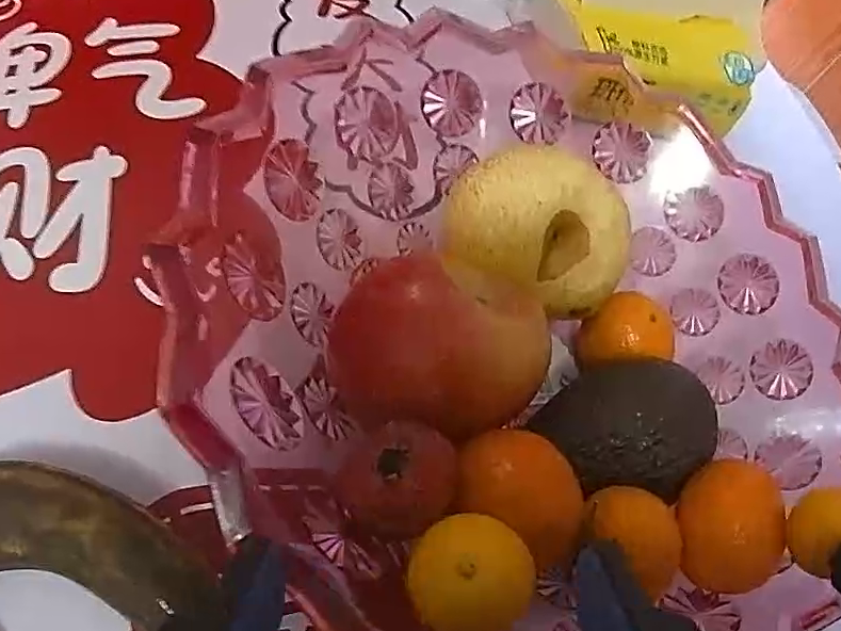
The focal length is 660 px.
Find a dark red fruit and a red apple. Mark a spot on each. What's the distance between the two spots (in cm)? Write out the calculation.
Dark red fruit: pixel (400, 483), depth: about 17.0 cm
Red apple: pixel (437, 350), depth: about 18.7 cm
Offset across the image: about 3.7 cm
Depth offset = 18.7 - 17.0 = 1.7 cm
Total distance = sqrt(offset across the image^2 + depth offset^2) = sqrt(3.7^2 + 1.7^2) = 4.1 cm
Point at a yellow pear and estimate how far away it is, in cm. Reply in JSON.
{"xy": [538, 227], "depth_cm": 22.0}
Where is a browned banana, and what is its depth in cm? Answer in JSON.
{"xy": [21, 531], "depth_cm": 15.9}
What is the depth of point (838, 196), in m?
0.426
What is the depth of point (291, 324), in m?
0.206
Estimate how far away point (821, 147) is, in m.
0.450
